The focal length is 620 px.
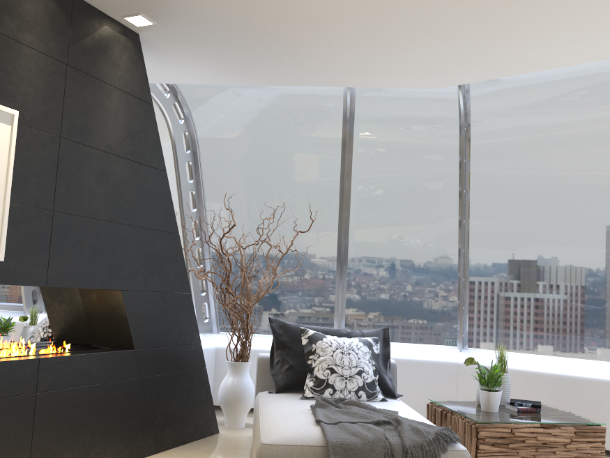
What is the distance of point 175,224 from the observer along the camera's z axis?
15.2 feet

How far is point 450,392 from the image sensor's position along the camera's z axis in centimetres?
590

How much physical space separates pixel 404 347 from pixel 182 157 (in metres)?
2.95

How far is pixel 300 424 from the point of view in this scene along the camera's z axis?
138 inches

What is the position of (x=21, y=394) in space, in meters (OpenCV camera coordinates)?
(-1.55, 0.91, 3.39)

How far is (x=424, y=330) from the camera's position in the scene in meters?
6.47

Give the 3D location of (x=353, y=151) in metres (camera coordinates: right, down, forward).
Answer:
(0.49, -0.78, 6.21)

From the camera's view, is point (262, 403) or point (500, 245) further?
point (500, 245)

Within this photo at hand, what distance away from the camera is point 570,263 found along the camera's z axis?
5.65m

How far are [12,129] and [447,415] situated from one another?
3443 millimetres

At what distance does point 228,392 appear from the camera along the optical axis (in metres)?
5.35

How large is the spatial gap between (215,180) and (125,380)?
2759 mm

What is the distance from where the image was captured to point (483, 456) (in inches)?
159

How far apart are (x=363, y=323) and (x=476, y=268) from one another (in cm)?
130

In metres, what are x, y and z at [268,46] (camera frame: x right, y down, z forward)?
(-0.25, -1.27, 4.33)

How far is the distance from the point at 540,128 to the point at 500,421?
2.79 metres

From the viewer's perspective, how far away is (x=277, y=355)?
15.9ft

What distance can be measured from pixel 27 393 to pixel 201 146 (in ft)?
11.4

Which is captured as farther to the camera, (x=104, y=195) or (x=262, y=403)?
(x=262, y=403)

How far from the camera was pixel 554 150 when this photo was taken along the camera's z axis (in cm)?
557

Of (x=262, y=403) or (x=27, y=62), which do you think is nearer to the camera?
(x=27, y=62)

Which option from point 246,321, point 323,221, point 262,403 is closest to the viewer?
point 262,403

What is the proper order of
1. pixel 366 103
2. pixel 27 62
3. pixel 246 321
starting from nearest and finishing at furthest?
1. pixel 27 62
2. pixel 246 321
3. pixel 366 103
